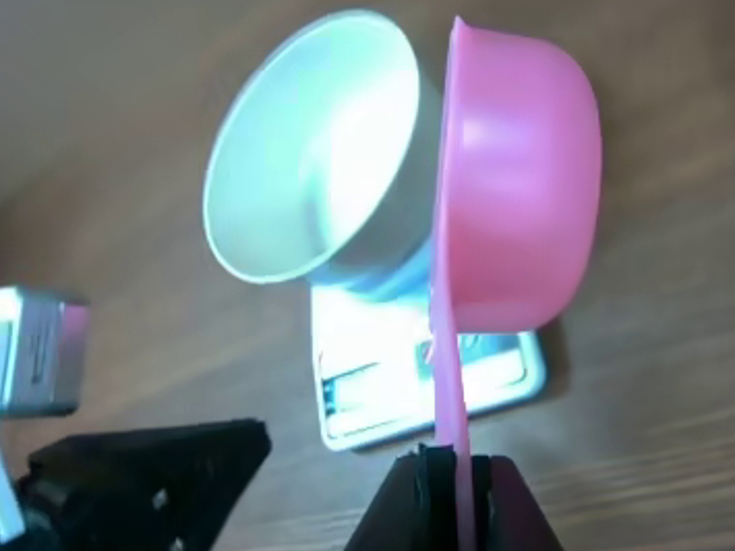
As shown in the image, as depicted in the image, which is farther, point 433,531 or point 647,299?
point 647,299

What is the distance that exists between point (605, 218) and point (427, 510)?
31.0 centimetres

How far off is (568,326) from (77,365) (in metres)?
0.232

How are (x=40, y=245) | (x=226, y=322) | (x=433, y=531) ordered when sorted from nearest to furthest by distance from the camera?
(x=433, y=531), (x=226, y=322), (x=40, y=245)

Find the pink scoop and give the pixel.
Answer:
(514, 162)

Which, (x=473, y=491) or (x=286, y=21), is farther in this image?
(x=286, y=21)

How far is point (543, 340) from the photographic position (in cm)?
35.9

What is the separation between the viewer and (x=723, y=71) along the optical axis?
13.09 inches

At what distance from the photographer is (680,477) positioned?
0.293 meters

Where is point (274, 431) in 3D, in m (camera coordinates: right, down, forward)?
(-0.062, 0.107, 0.480)

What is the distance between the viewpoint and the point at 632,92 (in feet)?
1.204

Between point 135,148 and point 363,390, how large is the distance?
1.558 feet

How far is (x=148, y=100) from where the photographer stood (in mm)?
778

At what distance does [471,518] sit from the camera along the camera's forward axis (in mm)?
80

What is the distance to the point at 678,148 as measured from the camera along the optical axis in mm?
338

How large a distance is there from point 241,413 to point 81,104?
1.611 ft

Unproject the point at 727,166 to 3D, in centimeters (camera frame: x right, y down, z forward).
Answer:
(18.3, -5.5, 31.7)

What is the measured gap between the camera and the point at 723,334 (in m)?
0.296
